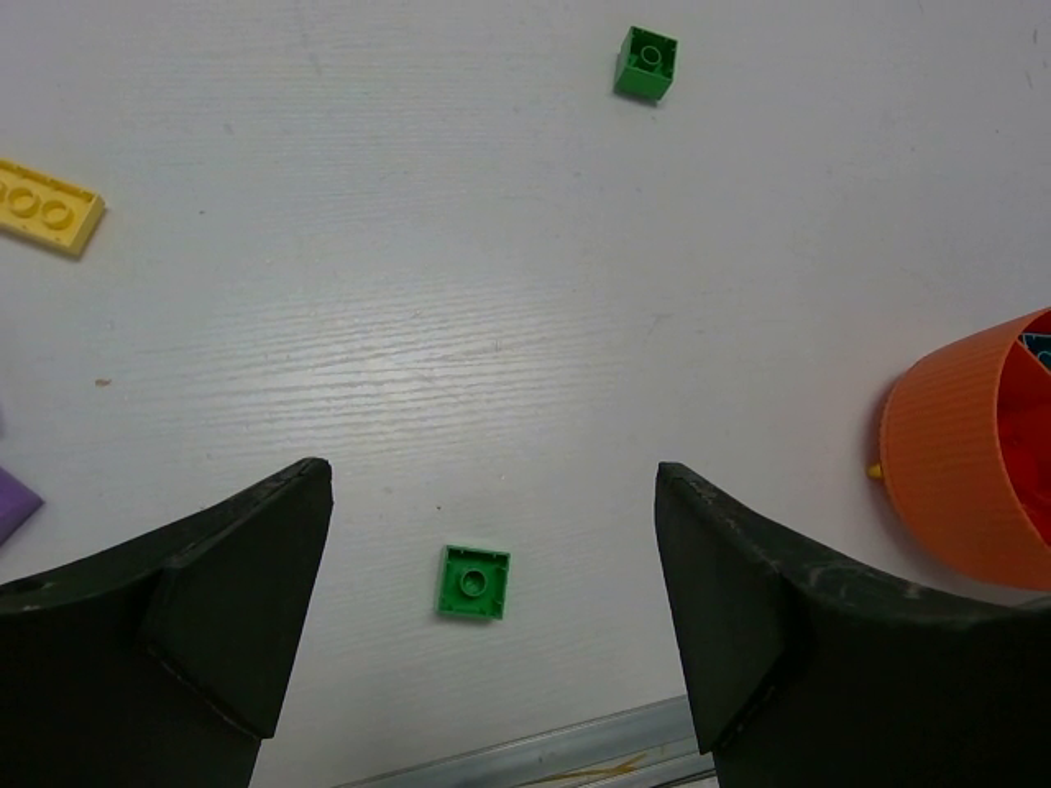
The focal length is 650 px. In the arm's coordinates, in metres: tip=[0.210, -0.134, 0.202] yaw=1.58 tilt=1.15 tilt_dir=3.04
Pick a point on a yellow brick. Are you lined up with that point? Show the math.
Yellow brick: at (45, 209)
Where the gripper would land if it went straight down: (412, 524)
Error right in the image ≈ -0.190 m
Error up in the image ≈ 0.149 m
Image right, in the arm's axes = (cos(yaw), sin(yaw)) = (cos(1.58), sin(1.58)) = (-0.009, 1.000)
Image up, in the arm's axes = (-sin(yaw), cos(yaw)) = (-1.000, -0.009)
Move = error right × image right + error up × image up = -0.190 × (-0.009, 1.000) + 0.149 × (-1.000, -0.009) = (-0.147, -0.191) m
Target = tip + move = (0.210, -0.134) + (-0.147, -0.191) = (0.063, -0.325) m
Distance to move = √((-0.147)² + (-0.191)²) = 0.241 m
Lined up (within 0.02 m)? 0.241 ≥ 0.02, so no
